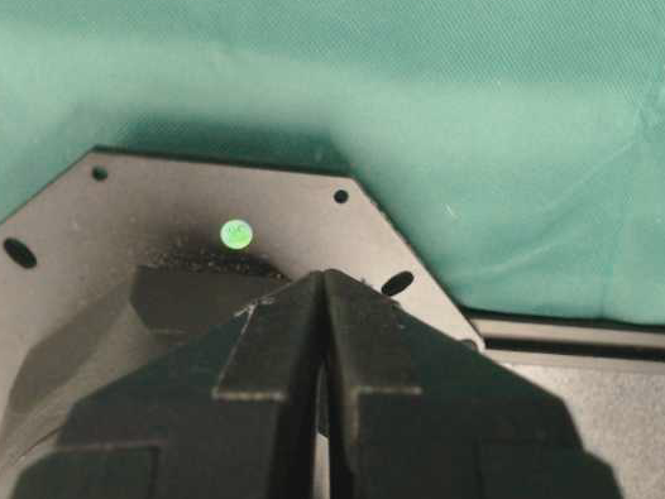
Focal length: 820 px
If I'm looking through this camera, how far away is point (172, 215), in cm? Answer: 27.0 cm
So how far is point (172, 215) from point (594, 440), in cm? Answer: 19.8 cm
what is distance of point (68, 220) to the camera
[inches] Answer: 10.5 in
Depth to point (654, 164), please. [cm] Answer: 30.1 cm
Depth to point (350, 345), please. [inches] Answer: 3.5 in
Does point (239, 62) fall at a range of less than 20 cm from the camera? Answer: no
